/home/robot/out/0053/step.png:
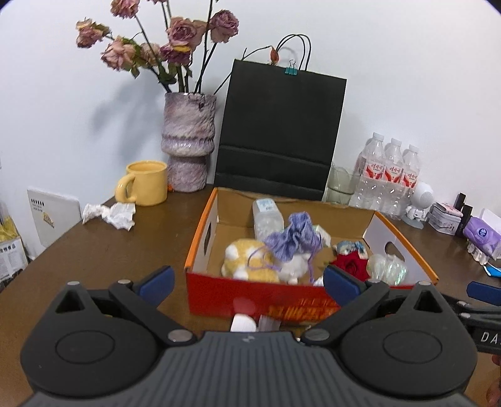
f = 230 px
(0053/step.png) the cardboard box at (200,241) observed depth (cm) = 27.0
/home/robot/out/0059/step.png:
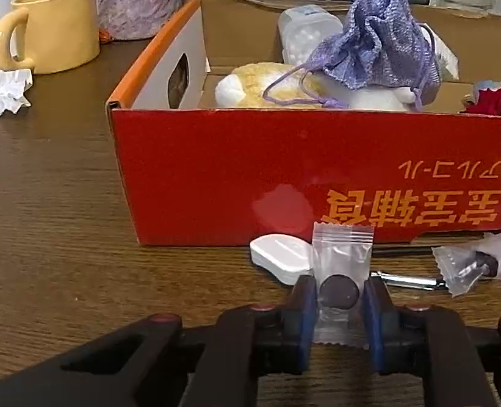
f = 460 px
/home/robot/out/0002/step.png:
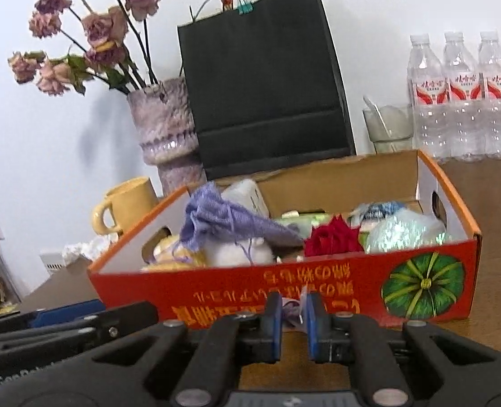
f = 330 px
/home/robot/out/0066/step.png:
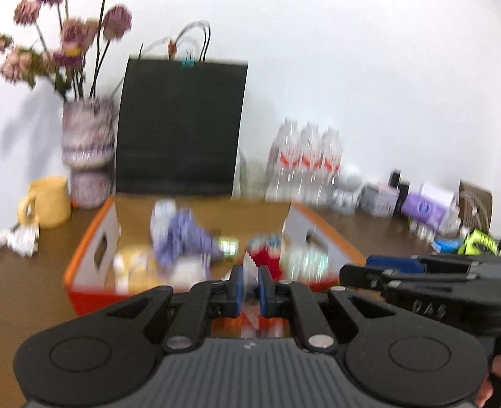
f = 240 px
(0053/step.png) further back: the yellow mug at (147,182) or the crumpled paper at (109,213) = yellow mug
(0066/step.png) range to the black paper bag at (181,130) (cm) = 45.5
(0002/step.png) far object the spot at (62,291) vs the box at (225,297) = spot at (62,291)
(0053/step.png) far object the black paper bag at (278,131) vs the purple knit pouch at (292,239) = black paper bag
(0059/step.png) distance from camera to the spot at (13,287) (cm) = 19.3
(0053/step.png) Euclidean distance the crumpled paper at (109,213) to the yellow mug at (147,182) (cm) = 10.2
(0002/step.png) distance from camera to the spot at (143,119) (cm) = 58.9
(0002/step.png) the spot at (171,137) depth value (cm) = 59.4
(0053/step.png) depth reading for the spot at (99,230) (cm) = 35.8
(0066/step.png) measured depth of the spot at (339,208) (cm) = 66.6
